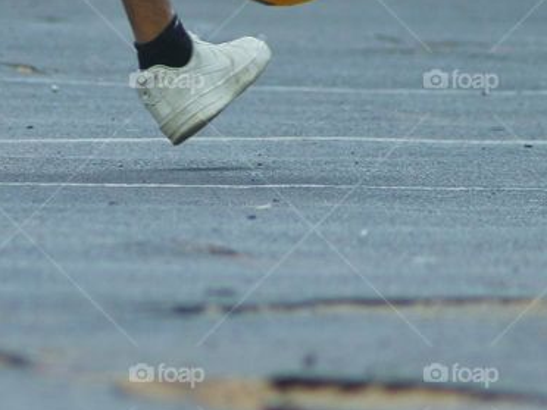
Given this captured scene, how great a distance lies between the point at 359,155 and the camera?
11.1 metres

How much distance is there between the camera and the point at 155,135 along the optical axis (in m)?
11.6

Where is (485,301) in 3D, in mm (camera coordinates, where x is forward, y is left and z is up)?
(7502, -299, -137)

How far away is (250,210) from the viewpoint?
9199 mm

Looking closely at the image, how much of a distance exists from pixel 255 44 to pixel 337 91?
3.20m

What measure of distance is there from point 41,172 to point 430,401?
3.91 metres

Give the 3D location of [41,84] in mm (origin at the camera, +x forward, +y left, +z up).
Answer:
(13549, 590, 307)

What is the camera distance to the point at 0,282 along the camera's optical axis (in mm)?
7527

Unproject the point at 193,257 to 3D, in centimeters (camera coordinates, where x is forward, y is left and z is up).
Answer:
(812, 12, -8)

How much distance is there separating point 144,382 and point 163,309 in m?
0.87

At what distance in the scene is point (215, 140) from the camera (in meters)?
11.6

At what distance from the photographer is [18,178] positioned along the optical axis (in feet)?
32.5

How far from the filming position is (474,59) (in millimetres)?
15452

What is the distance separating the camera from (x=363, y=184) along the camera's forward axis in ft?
33.0

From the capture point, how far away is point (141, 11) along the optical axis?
408 inches
